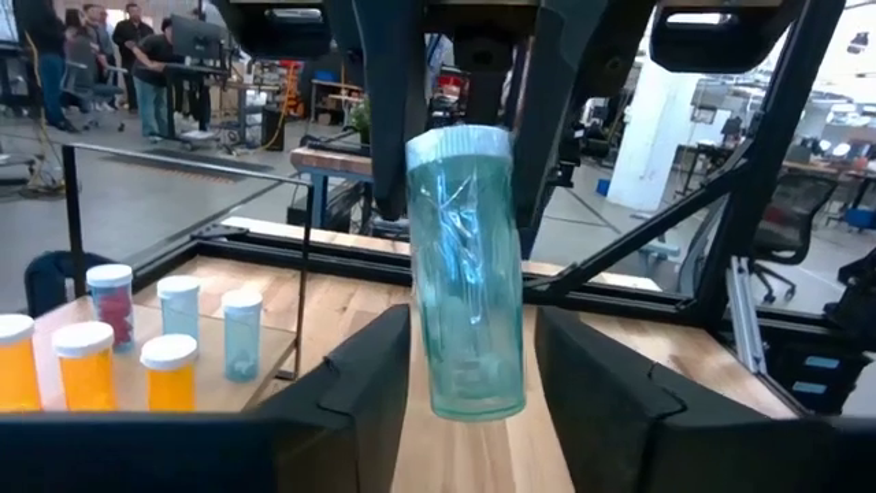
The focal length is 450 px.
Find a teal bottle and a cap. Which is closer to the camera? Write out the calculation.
Teal bottle: pixel (463, 232), depth: about 10.9 cm
Cap: pixel (169, 354), depth: about 23.7 cm
Comparison: 10.9 < 23.7
Answer: teal bottle
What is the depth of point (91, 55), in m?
4.103
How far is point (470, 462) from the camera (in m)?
0.335
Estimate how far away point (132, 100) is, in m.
4.478
